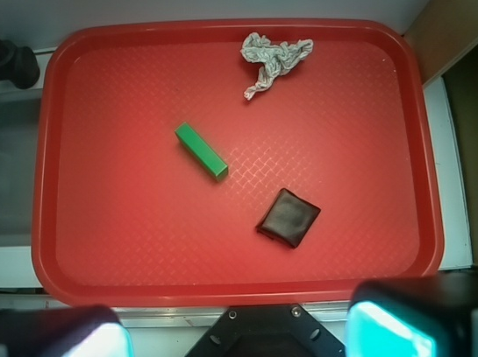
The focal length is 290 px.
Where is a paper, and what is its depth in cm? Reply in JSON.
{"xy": [274, 59], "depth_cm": 30.4}
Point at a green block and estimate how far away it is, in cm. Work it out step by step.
Pixel: (201, 151)
Endpoints: (178, 127), (224, 174)
Apparent size = √((224 - 178)² + (174 - 127)²) = 66 px
Physical size ≈ 6.6 cm
Depth = focal length × physical size / apparent size = 290 × 6.6 / 66 = 29.0 cm
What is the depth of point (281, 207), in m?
0.283
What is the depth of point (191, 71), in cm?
31.7
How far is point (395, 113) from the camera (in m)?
0.318
